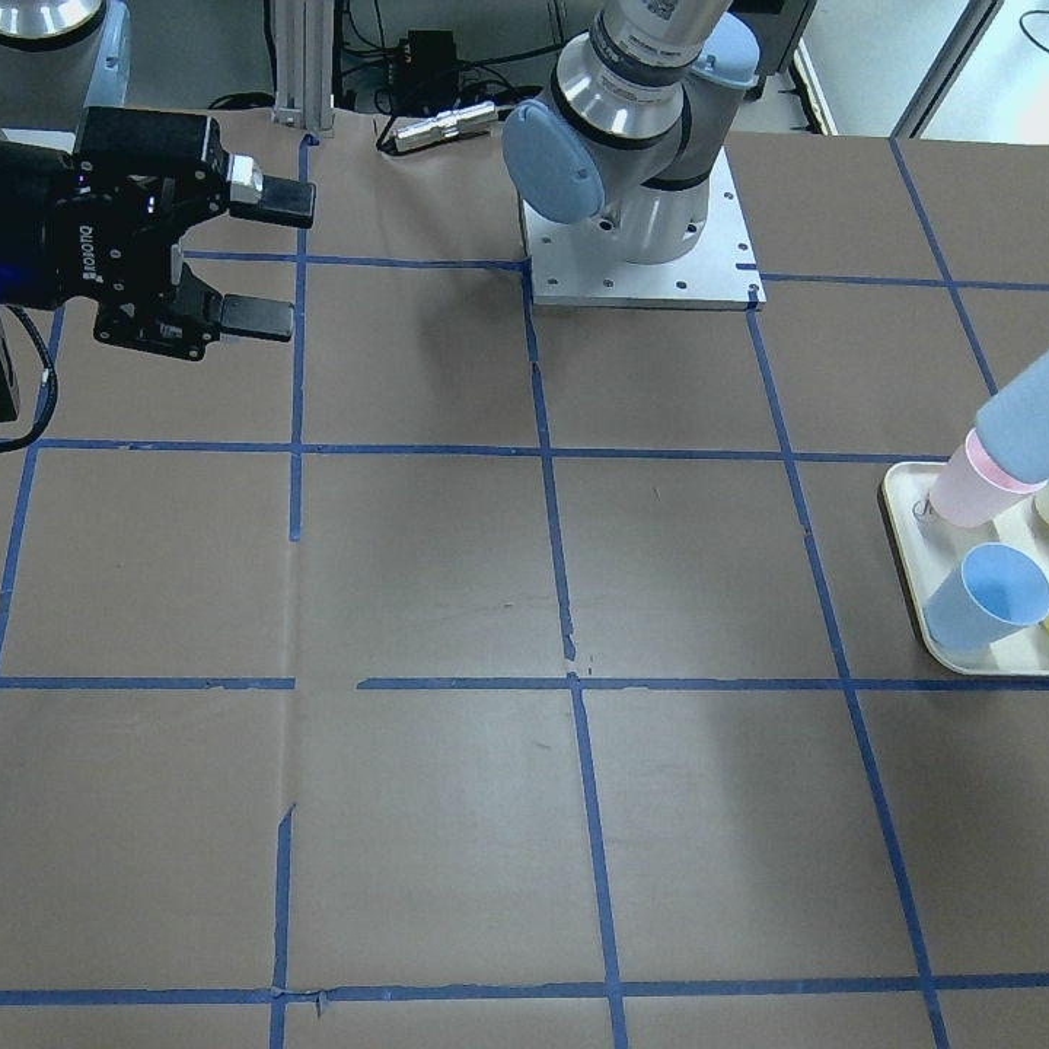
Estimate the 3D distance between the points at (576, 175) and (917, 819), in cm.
60.6
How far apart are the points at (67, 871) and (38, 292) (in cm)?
47.8
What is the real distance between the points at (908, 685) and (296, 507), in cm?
55.8
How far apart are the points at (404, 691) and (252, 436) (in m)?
0.29
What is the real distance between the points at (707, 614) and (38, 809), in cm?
58.8
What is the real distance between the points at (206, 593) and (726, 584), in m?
0.47
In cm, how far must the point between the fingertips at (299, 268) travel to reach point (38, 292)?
12.6
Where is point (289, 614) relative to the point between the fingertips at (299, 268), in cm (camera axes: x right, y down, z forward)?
-3.6, 20.3, 37.4
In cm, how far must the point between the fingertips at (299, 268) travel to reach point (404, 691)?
43.7
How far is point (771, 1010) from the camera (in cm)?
74.3
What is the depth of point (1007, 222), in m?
1.17
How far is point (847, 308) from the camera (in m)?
1.09
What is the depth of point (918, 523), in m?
0.95
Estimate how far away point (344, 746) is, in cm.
82.9
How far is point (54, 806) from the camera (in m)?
0.80
